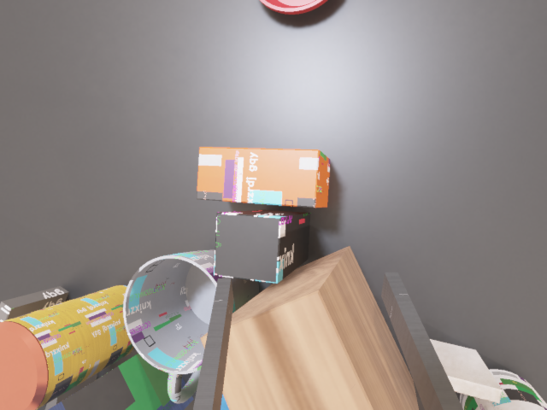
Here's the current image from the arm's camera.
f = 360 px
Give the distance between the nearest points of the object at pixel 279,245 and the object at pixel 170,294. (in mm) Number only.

8

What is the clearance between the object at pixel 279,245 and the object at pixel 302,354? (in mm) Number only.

3

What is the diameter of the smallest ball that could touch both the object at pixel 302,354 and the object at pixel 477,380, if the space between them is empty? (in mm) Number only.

19

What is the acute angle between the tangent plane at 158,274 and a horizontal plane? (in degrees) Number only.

86

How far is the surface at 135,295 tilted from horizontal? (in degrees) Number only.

88

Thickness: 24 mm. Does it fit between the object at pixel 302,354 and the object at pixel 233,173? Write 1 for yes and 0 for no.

1

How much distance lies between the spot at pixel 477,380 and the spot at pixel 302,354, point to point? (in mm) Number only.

143

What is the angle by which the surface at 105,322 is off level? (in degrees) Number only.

90

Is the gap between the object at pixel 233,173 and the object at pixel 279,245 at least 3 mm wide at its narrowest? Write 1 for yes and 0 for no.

1

